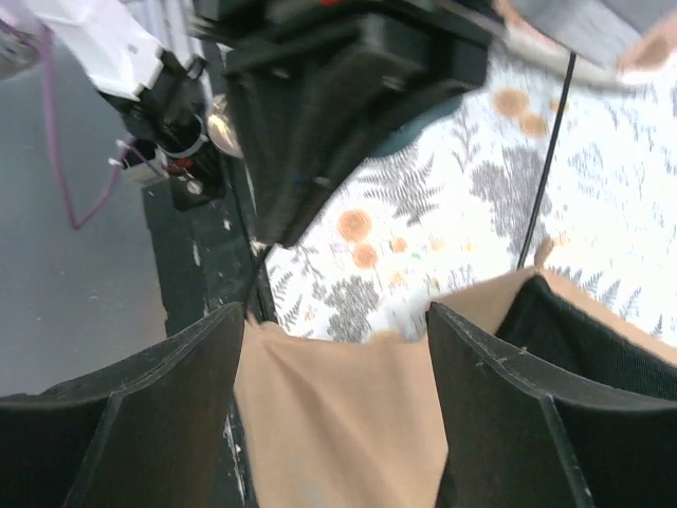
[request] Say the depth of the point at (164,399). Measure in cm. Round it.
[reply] 8cm
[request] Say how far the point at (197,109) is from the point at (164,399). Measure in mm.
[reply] 562mm
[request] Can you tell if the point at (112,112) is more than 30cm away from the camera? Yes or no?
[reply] yes
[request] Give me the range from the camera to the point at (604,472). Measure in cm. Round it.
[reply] 6cm
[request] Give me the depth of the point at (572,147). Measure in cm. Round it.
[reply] 46cm
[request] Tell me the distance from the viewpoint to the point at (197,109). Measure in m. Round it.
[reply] 0.57m
